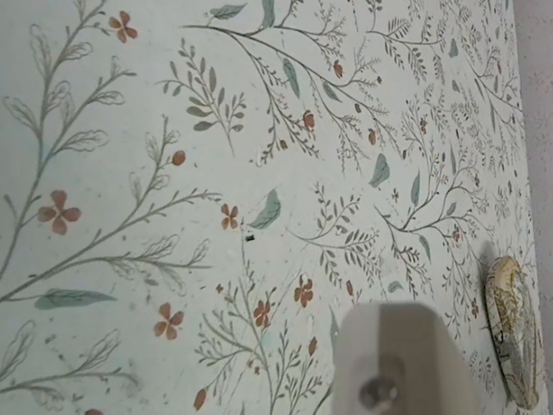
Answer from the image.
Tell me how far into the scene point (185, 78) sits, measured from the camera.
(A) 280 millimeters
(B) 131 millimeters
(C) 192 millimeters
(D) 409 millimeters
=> (A)
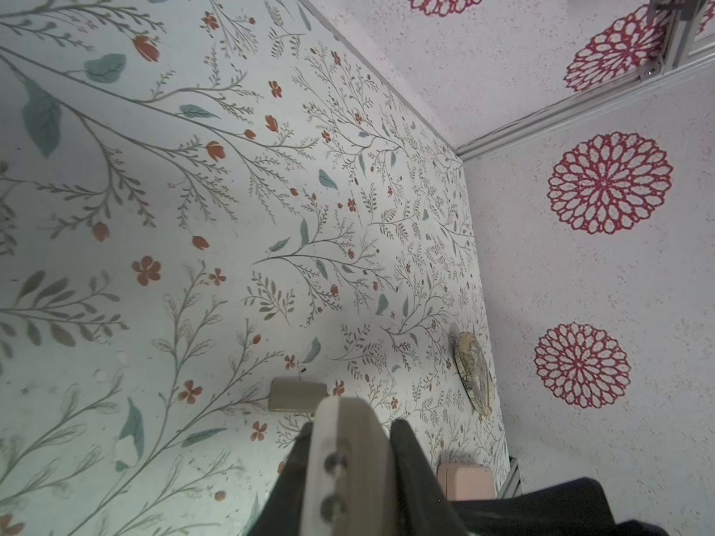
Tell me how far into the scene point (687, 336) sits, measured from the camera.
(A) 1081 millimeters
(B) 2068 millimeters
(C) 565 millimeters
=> (C)
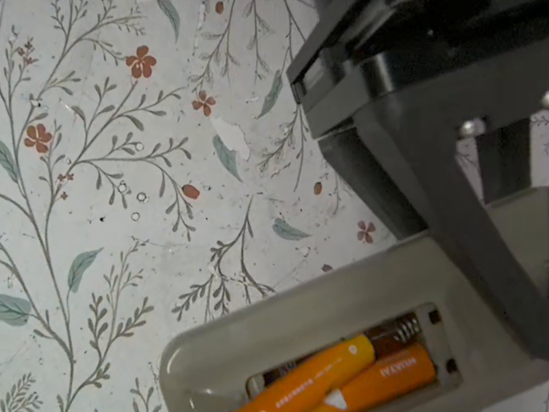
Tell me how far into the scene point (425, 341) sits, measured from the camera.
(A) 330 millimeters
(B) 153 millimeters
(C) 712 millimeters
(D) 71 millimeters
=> (B)
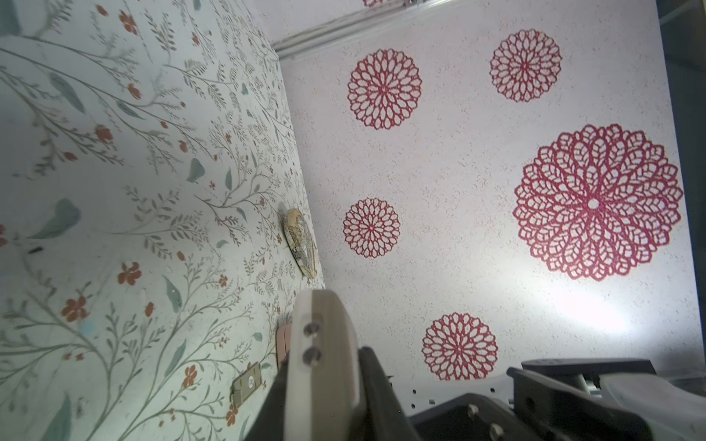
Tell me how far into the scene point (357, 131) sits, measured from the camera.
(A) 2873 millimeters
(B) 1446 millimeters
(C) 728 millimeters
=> (C)
